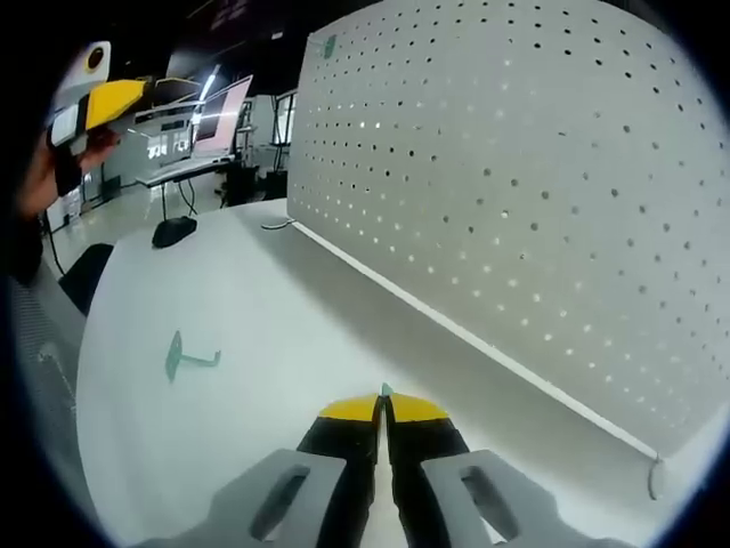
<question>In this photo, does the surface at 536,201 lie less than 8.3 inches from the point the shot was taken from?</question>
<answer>yep</answer>
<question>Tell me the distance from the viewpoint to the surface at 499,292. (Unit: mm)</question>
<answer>188</answer>
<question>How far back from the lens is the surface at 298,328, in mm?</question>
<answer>205</answer>
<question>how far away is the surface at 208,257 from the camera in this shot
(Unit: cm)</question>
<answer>28</answer>
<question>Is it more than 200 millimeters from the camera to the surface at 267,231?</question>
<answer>yep</answer>
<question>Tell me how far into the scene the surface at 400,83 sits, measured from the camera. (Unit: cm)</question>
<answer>18</answer>
